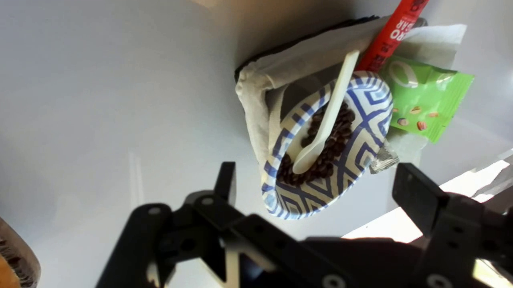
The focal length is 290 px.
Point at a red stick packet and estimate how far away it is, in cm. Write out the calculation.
Pixel: (398, 27)
Edges: (382, 28), (401, 41)
Size in pixels = √((401 − 382)² + (41 − 28)²) = 23 px
Actual size ≈ 1.9 cm
Distance from the camera = focal length × actual size ÷ size in pixels = 290 × 1.9 ÷ 23 = 24.0 cm
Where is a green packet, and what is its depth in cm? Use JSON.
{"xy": [428, 87], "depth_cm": 26.5}
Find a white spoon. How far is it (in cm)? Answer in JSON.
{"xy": [309, 154], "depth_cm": 27.9}
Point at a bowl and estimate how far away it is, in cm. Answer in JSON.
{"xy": [294, 202], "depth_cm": 28.4}
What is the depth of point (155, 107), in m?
0.297
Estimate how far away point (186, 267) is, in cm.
44.1
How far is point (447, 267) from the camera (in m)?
0.073
